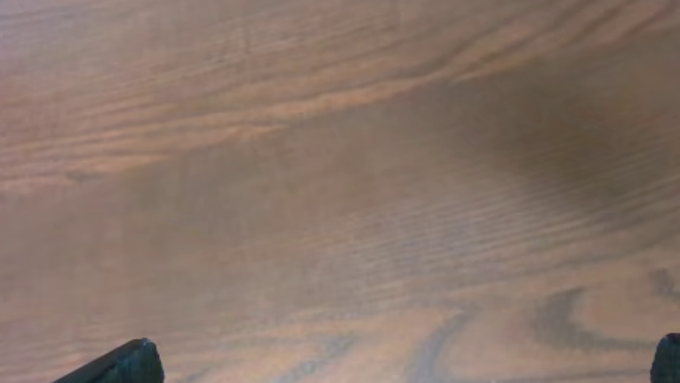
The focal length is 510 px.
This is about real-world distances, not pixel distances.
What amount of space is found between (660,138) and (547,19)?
0.131m

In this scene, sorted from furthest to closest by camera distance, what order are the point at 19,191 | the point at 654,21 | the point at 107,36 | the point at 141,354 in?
1. the point at 107,36
2. the point at 19,191
3. the point at 654,21
4. the point at 141,354

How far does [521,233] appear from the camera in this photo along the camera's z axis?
1.135 ft

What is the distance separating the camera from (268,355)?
0.370 m

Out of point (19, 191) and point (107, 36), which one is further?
point (107, 36)

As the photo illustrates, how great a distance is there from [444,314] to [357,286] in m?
0.066

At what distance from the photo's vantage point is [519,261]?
340mm

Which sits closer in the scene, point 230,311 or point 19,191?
point 230,311

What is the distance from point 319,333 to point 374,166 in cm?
13.1

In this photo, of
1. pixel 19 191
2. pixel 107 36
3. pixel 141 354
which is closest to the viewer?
pixel 141 354

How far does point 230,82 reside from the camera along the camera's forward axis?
462 mm

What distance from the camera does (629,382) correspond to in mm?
297

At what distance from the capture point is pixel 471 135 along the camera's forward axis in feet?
1.250

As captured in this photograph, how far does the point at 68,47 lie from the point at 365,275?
38.7cm

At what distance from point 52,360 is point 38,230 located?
0.373ft

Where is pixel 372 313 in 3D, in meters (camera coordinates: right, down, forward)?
(0.024, 0.086, 0.358)

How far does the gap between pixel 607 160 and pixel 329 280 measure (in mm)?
220

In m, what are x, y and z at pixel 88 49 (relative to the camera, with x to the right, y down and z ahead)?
(-0.243, -0.139, 0.524)

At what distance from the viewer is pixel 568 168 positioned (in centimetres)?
35.1

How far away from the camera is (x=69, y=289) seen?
43.6cm

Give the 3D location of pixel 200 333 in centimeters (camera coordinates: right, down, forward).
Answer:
(-10.2, 10.6, 39.0)

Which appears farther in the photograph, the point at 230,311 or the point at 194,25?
the point at 194,25

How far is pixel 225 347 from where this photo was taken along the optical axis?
0.381 meters
